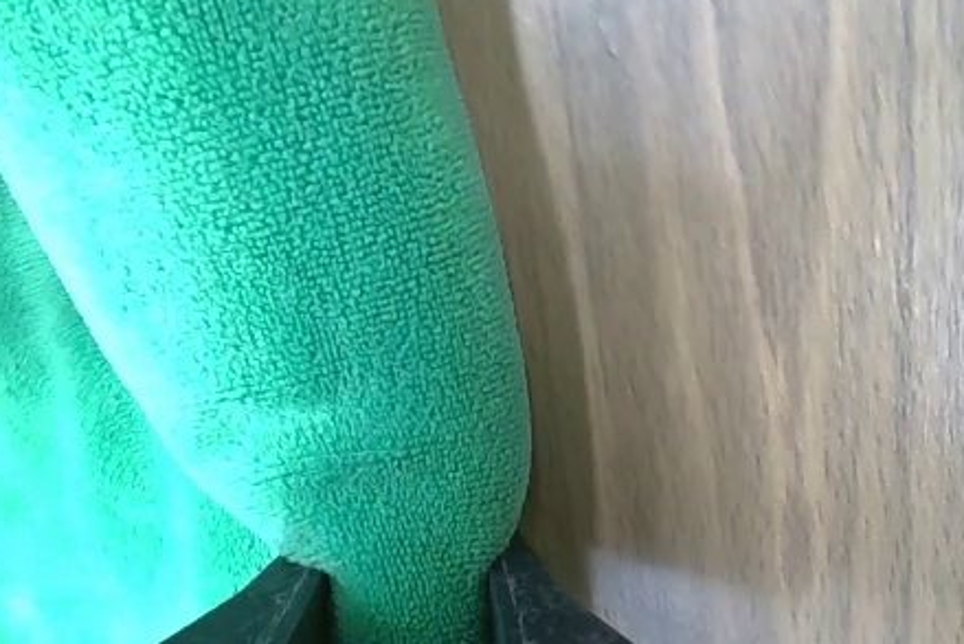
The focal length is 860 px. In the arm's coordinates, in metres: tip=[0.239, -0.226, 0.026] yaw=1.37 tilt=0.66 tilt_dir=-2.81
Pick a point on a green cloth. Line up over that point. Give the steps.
Green cloth: at (187, 335)
Going straight down, the gripper lands at: (439, 515)
Offset right in the picture ≈ -0.020 m
Offset up in the picture ≈ 0.041 m
Picture right, in the arm's axes = (cos(yaw), sin(yaw)) = (cos(1.37), sin(1.37)) = (0.199, 0.980)
Picture up, in the arm's axes = (-sin(yaw), cos(yaw)) = (-0.980, 0.199)
Move = offset right × picture right + offset up × picture up = -0.020 × (0.199, 0.980) + 0.041 × (-0.980, 0.199) = (-0.044, -0.011) m
New position = tip + move = (0.239, -0.226) + (-0.044, -0.011) = (0.195, -0.237) m
Distance to move = √((-0.044)² + (-0.011)²) = 0.045 m
Already lined up (within 0.02 m)? 0.045 ≥ 0.02, so no
